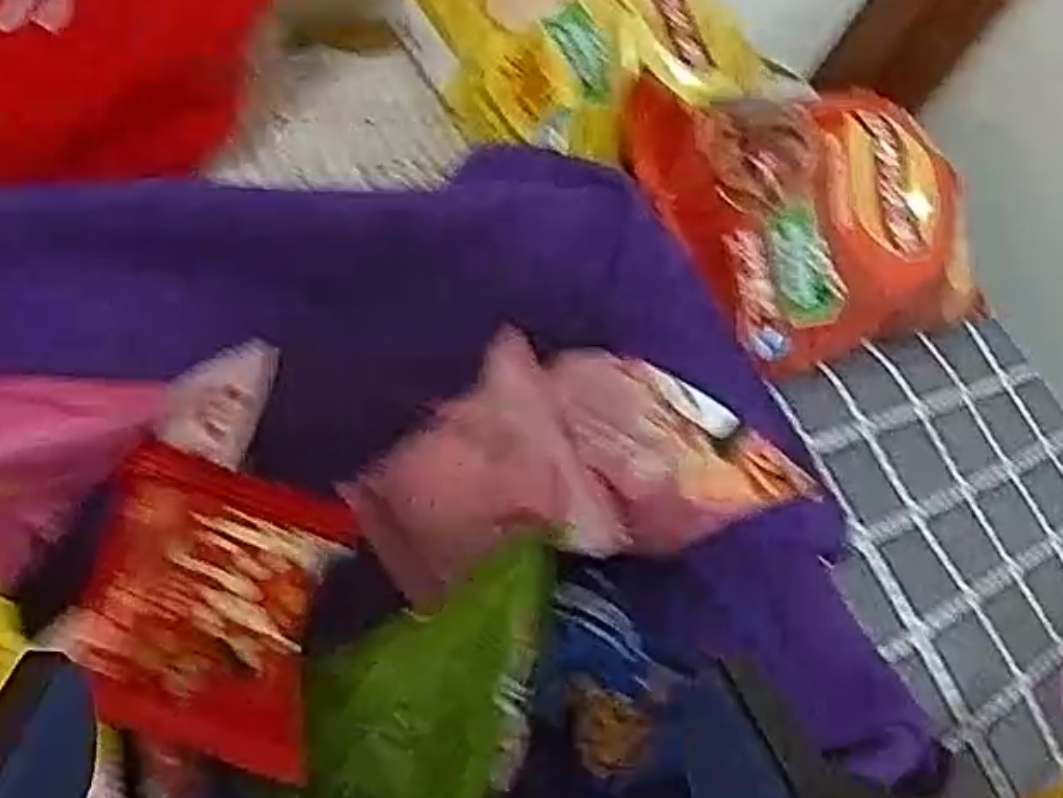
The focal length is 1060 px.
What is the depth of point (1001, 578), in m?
0.365
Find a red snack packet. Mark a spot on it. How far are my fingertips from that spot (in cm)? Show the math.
Where the fingertips would meet: pixel (390, 673), depth ≈ 13.1 cm
Red snack packet: pixel (212, 557), depth ≈ 21.2 cm
Ahead = object depth − fingertip depth = 21.2 − 13.1 = 8.1 cm
Right of the fingertips ≈ -3.6 cm
Down from the fingertips ≈ -0.2 cm
Total distance = √(ahead² + right² + down²) = √(8.1² + (-3.6)² + (-0.2)²) = 8.9 cm
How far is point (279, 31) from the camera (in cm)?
41.8
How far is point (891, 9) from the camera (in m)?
0.592
